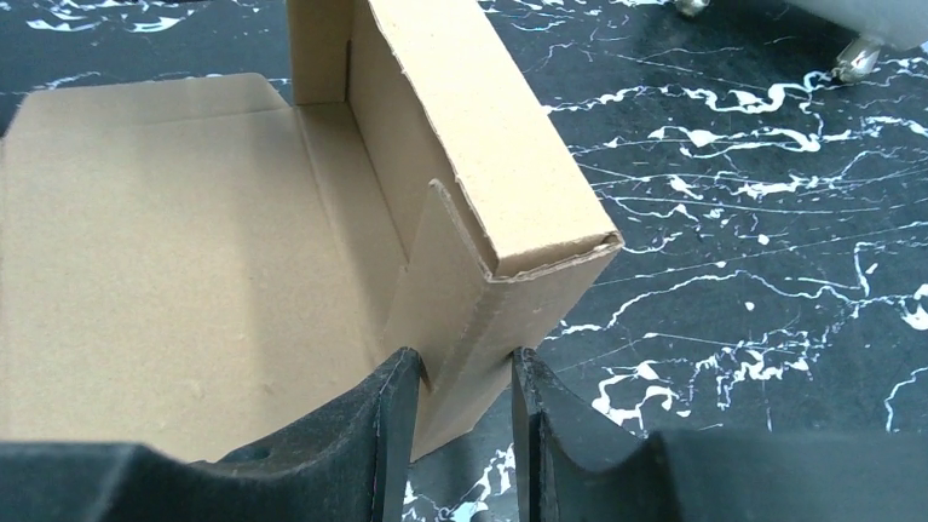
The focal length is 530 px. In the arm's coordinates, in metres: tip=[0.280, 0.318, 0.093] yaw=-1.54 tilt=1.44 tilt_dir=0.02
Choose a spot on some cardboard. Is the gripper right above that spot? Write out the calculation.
Cardboard: at (237, 239)
Where the gripper would land: (462, 358)
Error right in the image ≈ -0.099 m
Error up in the image ≈ 0.088 m
Image right, in the arm's axes = (cos(yaw), sin(yaw)) = (cos(-1.54), sin(-1.54)) = (0.031, -1.000)
Image up, in the arm's axes = (-sin(yaw), cos(yaw)) = (1.000, 0.031)
Move = error right × image right + error up × image up = -0.099 × (0.031, -1.000) + 0.088 × (1.000, 0.031) = (0.085, 0.102) m
Target = tip + move = (0.280, 0.318) + (0.085, 0.102) = (0.365, 0.420) m
Length of the move = √(0.085² + 0.102²) = 0.133 m
Lined up (within 0.02 m)? 0.133 ≥ 0.02, so no
